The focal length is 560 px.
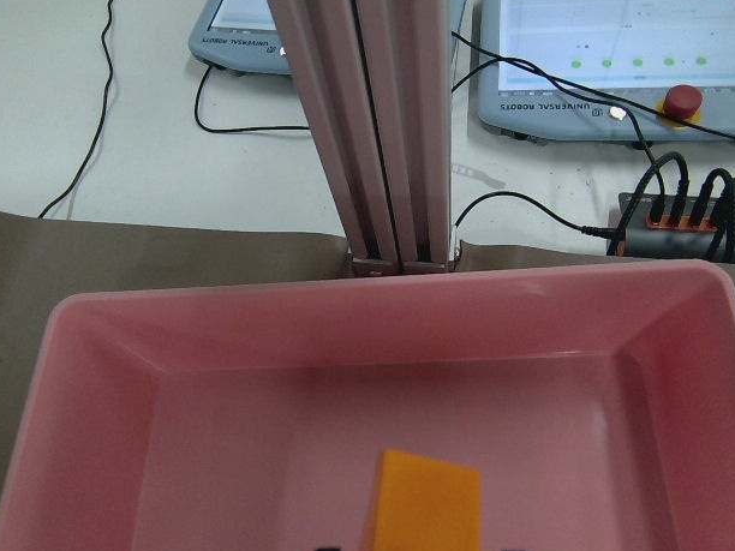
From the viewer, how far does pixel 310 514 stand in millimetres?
315

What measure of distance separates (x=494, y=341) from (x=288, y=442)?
5.38 inches

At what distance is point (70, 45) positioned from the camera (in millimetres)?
708

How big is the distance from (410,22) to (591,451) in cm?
24.7

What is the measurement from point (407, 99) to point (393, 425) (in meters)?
0.192

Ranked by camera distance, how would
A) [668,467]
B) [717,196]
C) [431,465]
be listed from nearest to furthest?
[431,465] < [668,467] < [717,196]

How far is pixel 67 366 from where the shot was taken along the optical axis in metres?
0.286

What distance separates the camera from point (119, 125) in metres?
0.631

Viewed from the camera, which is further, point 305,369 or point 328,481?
point 305,369

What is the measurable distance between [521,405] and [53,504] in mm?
251

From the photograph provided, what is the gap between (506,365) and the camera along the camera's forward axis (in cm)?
33.8

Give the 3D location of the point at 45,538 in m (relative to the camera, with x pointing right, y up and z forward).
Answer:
(-0.150, -0.123, 0.259)

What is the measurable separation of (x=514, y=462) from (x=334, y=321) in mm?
130

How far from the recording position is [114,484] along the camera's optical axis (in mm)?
313

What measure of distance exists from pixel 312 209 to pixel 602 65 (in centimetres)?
31.2

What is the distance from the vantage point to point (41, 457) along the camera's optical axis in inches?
10.33

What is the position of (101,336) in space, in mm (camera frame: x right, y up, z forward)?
(-147, -34, 308)

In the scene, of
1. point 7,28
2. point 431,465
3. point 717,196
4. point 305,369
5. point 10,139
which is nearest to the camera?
point 431,465

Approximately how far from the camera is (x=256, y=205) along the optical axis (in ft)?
1.820

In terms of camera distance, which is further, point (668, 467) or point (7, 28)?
point (7, 28)

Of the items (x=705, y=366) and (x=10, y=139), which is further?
(x=10, y=139)

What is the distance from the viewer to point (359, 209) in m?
0.311

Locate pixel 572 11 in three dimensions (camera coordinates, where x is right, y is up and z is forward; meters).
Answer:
(0.212, 0.274, 0.573)
